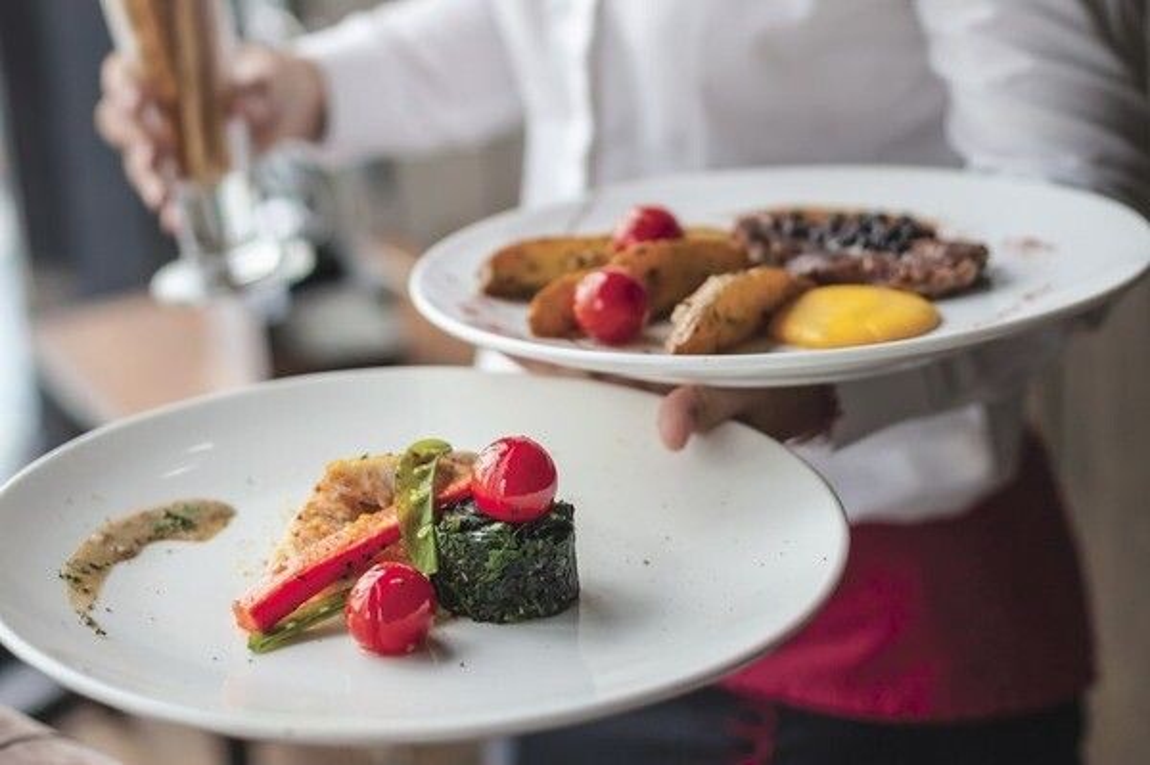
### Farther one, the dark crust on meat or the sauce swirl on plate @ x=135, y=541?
dark crust on meat

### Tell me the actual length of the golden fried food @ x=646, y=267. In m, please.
0.088

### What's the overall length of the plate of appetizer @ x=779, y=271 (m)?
0.290

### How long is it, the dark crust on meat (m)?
0.102

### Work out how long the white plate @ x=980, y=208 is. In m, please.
0.291

